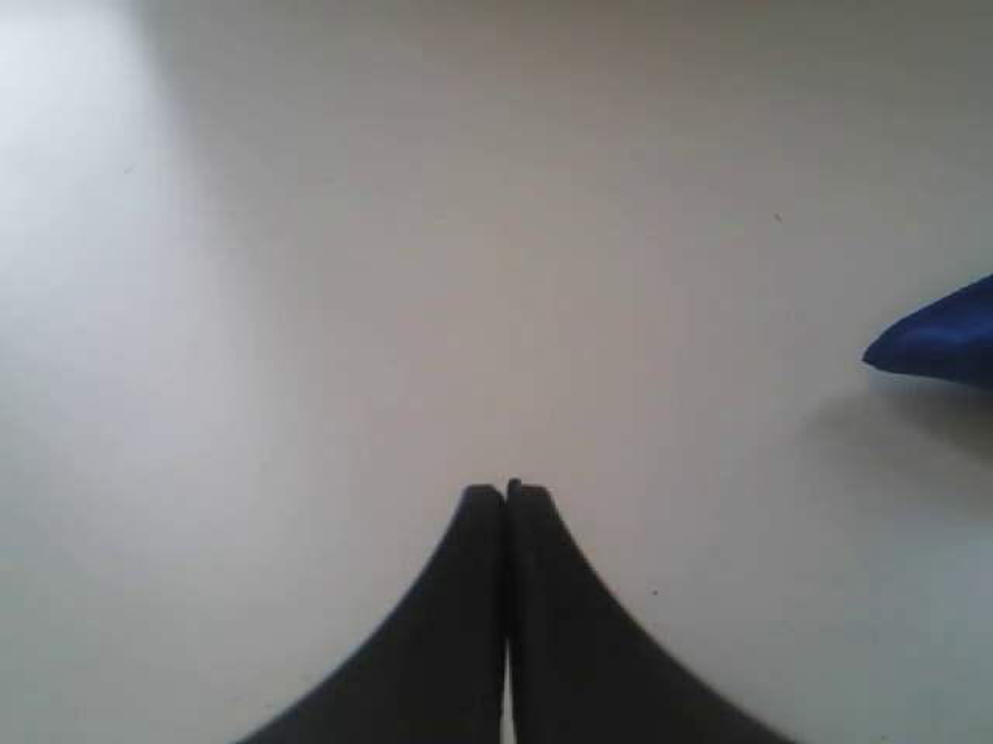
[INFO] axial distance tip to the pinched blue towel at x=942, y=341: 15.6 cm
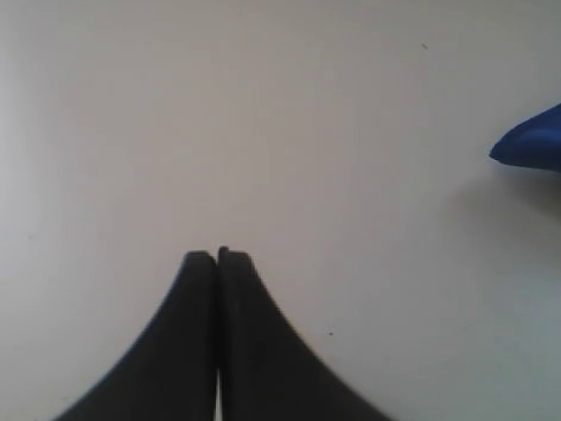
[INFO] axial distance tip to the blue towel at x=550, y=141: 14.9 cm
